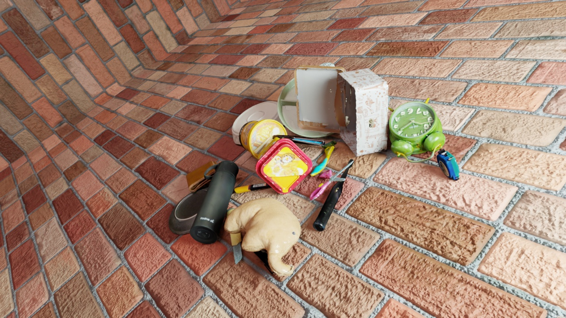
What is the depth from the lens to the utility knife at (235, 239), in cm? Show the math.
Opposite edges: (231, 207), (239, 261)
Actual span across the view ~ 12.9 cm
Apparent span = sqrt((239 - 231)**2 + (261 - 207)**2) = 55 px
Focal length ~ 410 px
Depth = focal length * actual span / apparent span = 410 * 12.9 / 55 = 96.2 cm
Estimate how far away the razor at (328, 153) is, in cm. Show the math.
Opposite edges: (331, 141), (315, 175)
Actual span across the view ~ 9.5 cm
Apparent span = sqrt((331 - 315)**2 + (175 - 141)**2) = 38 px
Depth = focal length * actual span / apparent span = 410 * 9.5 / 38 = 102.5 cm
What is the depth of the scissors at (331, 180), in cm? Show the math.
Opposite edges: (309, 198), (353, 162)
Actual span across the view ~ 13.0 cm
Apparent span = sqrt((353 - 309)**2 + (198 - 162)**2) = 57 px
Depth = focal length * actual span / apparent span = 410 * 13.0 / 57 = 93.5 cm
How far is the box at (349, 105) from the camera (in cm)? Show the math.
Opposite edges: (296, 109), (388, 109)
Actual span across the view ~ 22.5 cm
Apparent span = 388 - 296 = 92 px
Depth = focal length * actual span / apparent span = 410 * 22.5 / 92 = 100.3 cm
